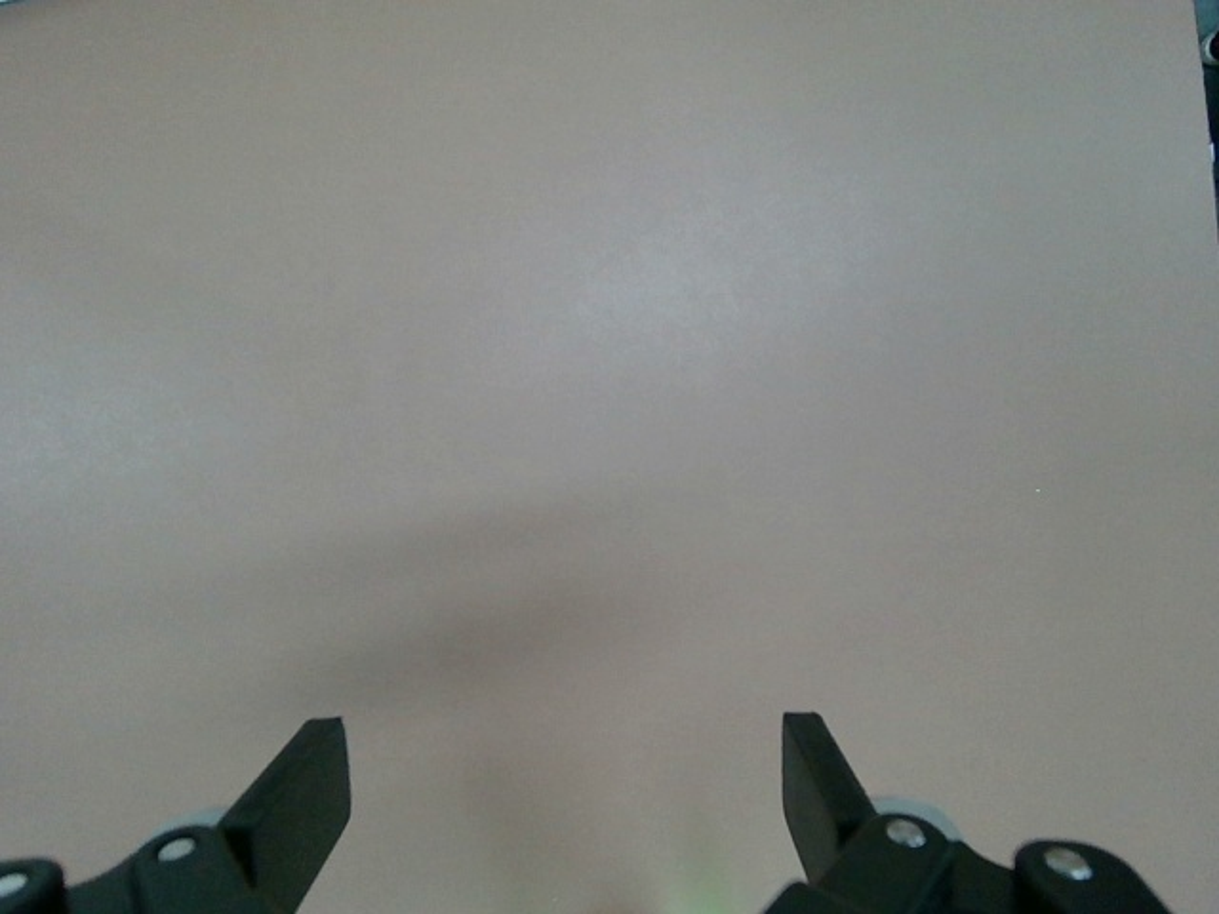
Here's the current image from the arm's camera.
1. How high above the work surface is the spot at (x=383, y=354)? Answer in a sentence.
Measured up from the work surface, the spot at (x=383, y=354) is at 0.000 meters.
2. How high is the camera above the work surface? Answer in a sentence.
The lens's height over the work surface is 0.650 meters.
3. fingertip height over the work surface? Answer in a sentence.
The tool tip's height over the work surface is 0.493 meters.
